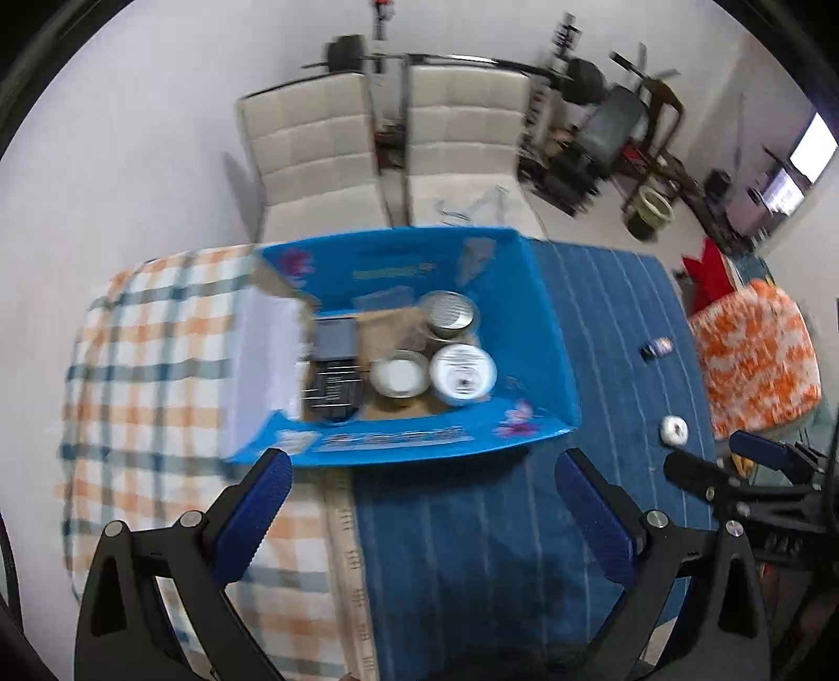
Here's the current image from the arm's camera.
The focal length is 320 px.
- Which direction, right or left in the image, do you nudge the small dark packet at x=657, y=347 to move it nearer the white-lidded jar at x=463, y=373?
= left
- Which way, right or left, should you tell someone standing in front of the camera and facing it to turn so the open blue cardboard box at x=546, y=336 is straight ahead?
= left
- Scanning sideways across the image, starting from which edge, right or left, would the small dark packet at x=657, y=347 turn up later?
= left
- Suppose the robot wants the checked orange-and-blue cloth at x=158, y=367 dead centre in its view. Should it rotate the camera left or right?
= left
